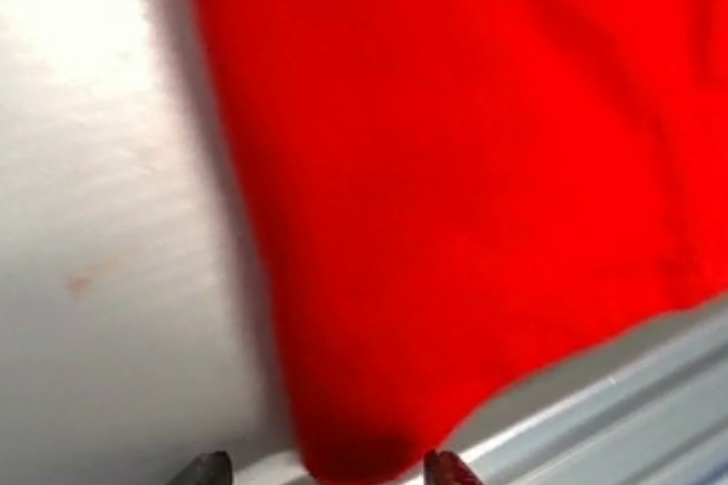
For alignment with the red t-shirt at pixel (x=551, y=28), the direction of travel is right.
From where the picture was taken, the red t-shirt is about 141 mm away.
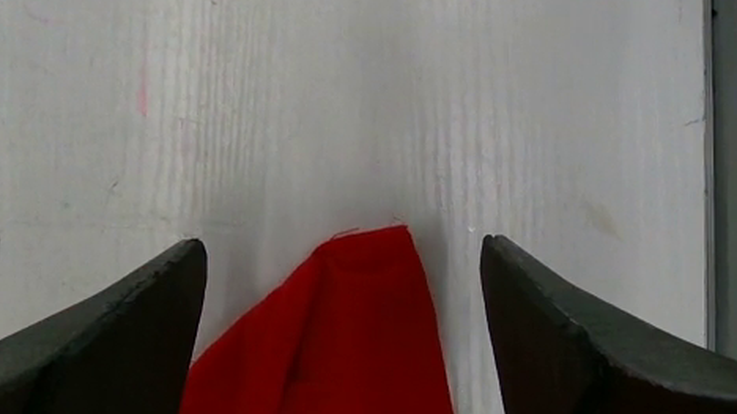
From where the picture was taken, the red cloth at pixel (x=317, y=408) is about 173 mm away.
